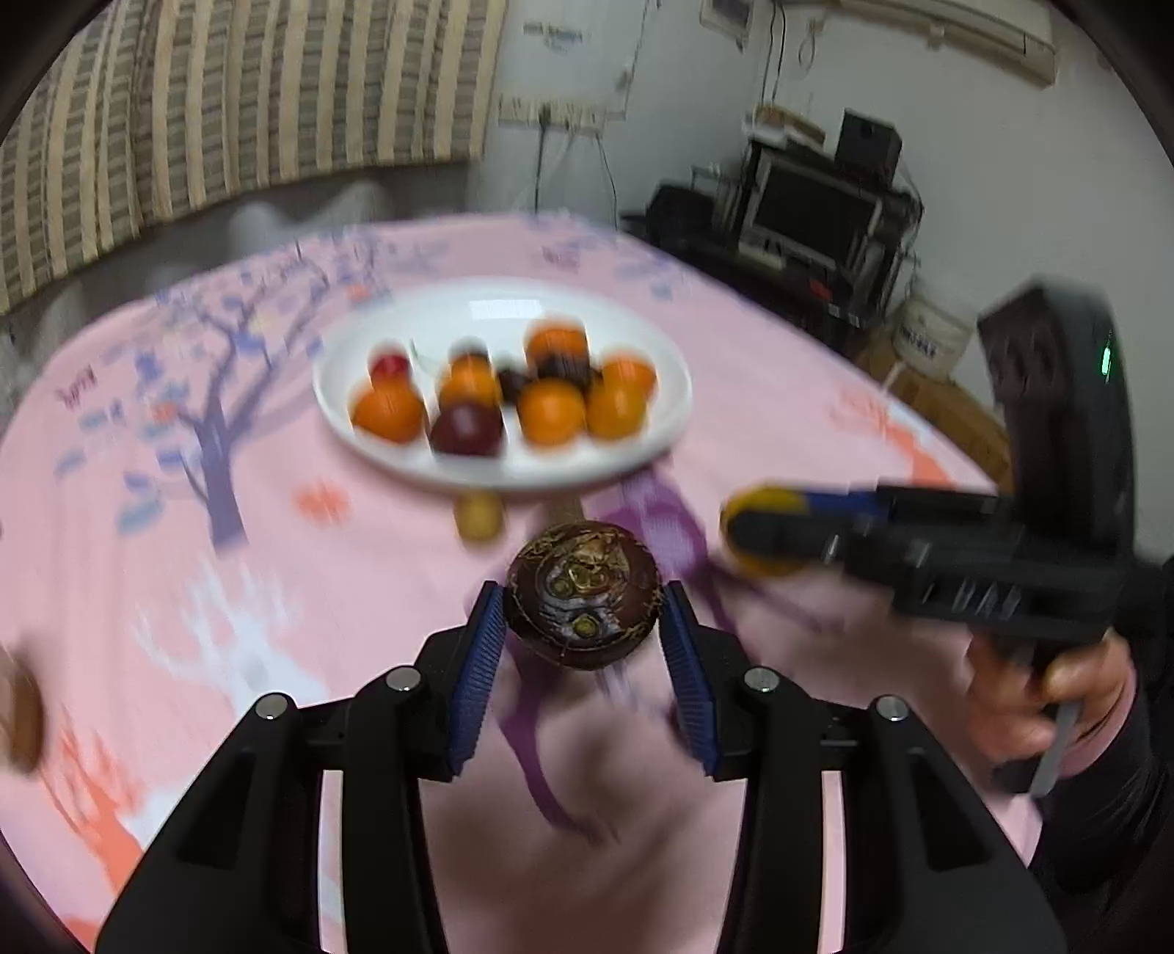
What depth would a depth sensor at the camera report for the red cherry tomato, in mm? 269 mm
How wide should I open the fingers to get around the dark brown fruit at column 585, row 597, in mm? 40 mm
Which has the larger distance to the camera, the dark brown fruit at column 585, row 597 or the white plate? the white plate
